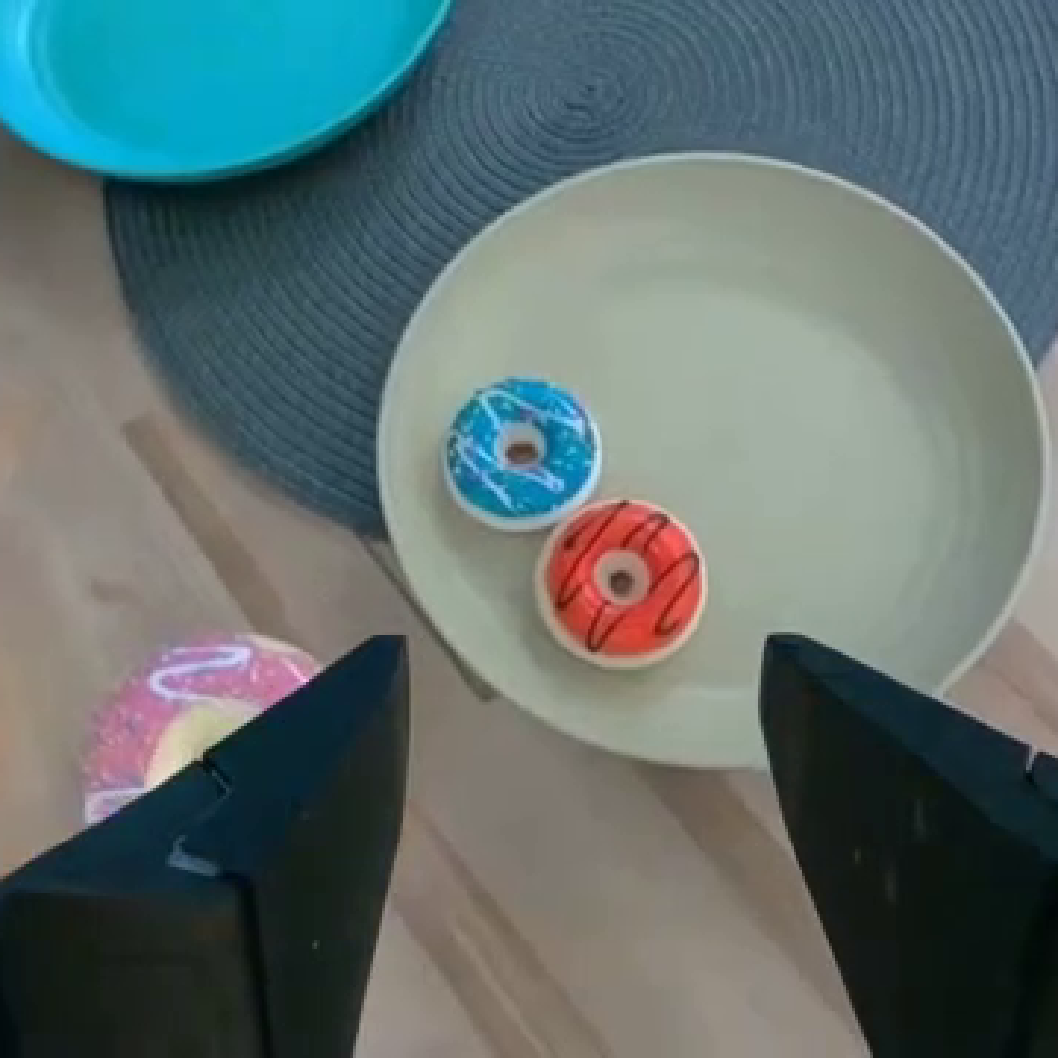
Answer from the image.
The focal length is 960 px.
For the tiny orange-frosted donut at 621,577 to end up at the pink donut at 216,677, does it shift right or left? Answer: left
which direction does the blue donut at 524,421 need to be dragged to reach the pink donut at 216,677, right or left? Answer: left
Toward the tiny orange-frosted donut at 621,577 in the image: is the beige plate at 777,339 moved up or down? Answer: down
On screen, must the pink donut at 216,677 move down or up to reach the beige plate at 777,339? Answer: up
Against the beige plate at 777,339, is the pink donut at 216,677 positioned right or left in this shot? Answer: left
Given a 1 inch finger opening, is the blue donut at 524,421 too wide? Reply YES or NO. Answer: YES
I need to know whether the tiny orange-frosted donut at 621,577 is too wide for fingers that open to 1 inch. Is it? Reply YES or NO. Answer: YES
